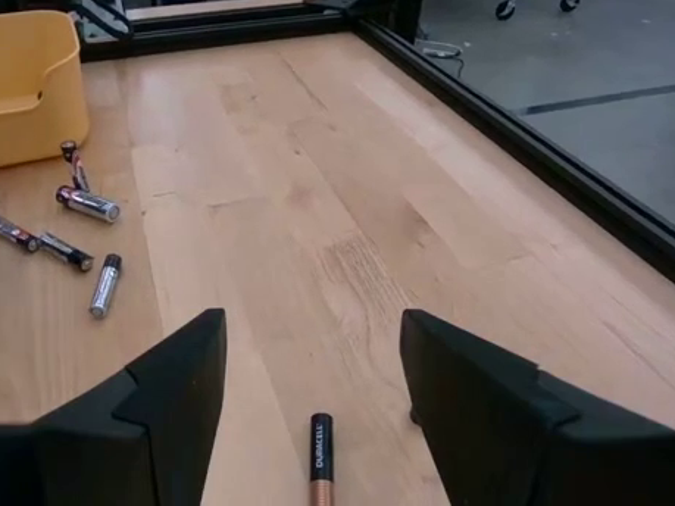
The lateral offset of the dark battery @ (319,455) from the gripper fingertips is 1.0 centimetres right.
